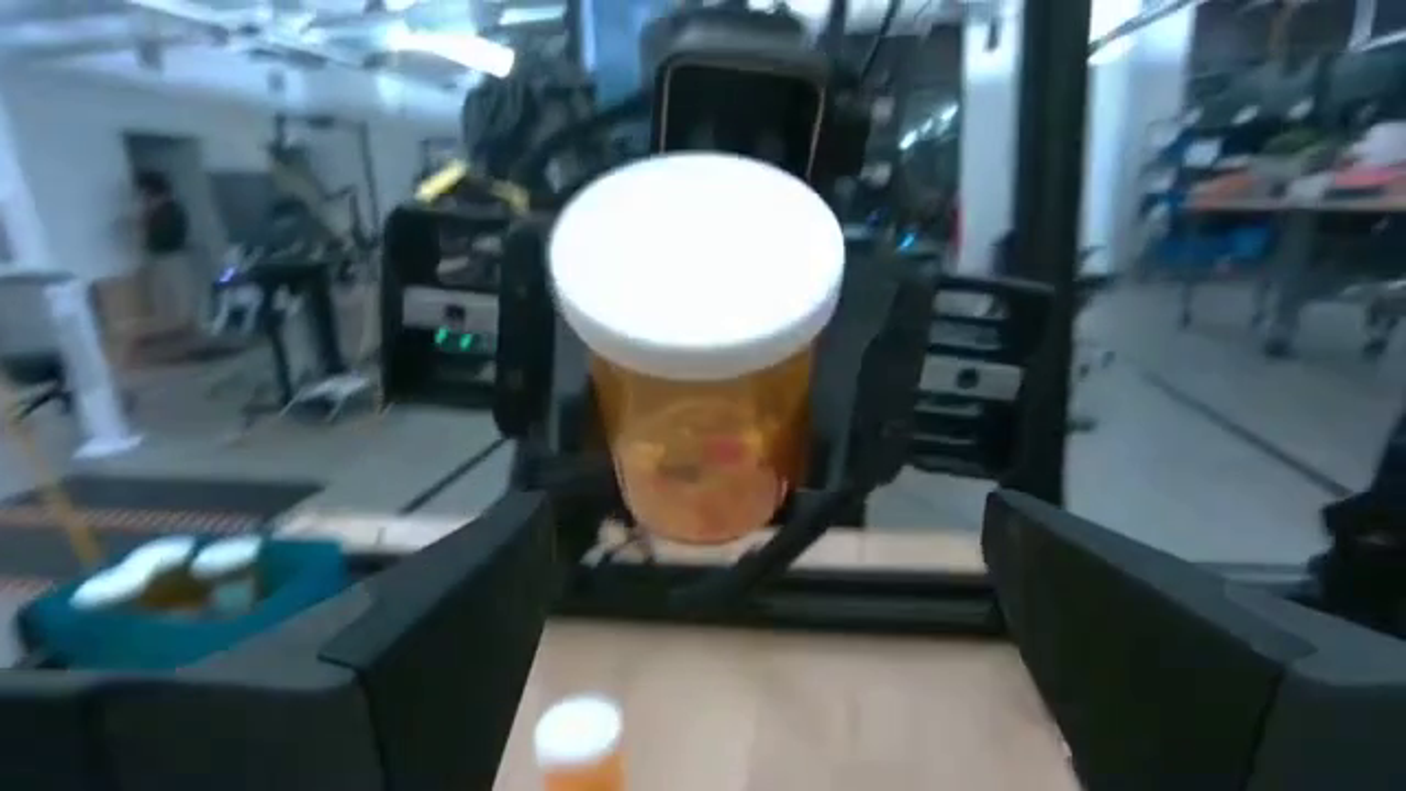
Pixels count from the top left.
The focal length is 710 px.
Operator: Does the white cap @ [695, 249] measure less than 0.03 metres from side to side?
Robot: no
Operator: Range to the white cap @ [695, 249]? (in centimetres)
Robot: Depth: 11.2 centimetres.
